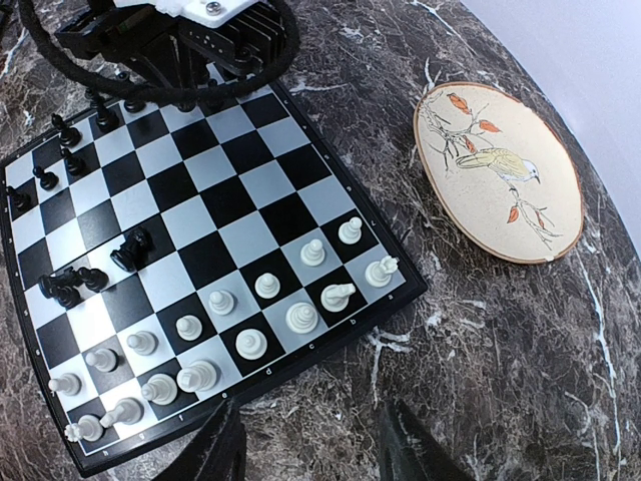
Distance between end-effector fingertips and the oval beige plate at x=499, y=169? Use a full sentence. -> Measured from the fingertips, the oval beige plate is 29.0cm away.
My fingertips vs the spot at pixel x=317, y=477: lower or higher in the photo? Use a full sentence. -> In the photo, the fingertips appear higher than the spot at pixel x=317, y=477.
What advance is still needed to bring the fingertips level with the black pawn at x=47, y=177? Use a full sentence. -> The black pawn at x=47, y=177 lies ahead of the gripper tips, along the gripper axis, by 15.6cm.
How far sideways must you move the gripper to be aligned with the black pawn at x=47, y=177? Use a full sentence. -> The arm's lateral step to align the jaws with the black pawn at x=47, y=177 is 21.4cm to the left.
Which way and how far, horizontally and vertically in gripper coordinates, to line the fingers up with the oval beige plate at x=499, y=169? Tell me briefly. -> Move the gripper 17.7cm to the right and 2.4cm up.
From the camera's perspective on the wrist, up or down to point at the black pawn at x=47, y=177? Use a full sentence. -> To face the black pawn at x=47, y=177 head-on, the arm should shift in its camera frame up.
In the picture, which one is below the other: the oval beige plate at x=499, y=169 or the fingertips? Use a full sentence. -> The fingertips appear below the oval beige plate at x=499, y=169 in the picture.
